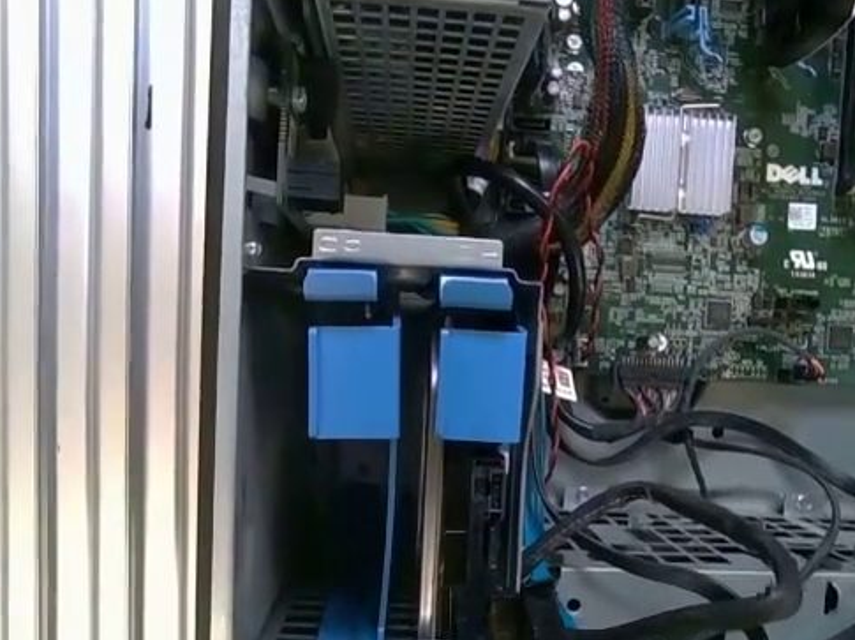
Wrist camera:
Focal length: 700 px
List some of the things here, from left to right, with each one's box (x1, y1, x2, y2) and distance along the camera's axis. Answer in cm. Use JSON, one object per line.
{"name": "black cable", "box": [458, 157, 585, 342], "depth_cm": 22.3}
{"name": "black cable", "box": [559, 404, 647, 444], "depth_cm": 30.1}
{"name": "silver heatsink", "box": [628, 108, 737, 217], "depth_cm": 29.5}
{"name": "black cable", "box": [679, 328, 818, 411], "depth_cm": 30.9}
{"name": "black cable", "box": [686, 439, 843, 584], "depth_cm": 23.5}

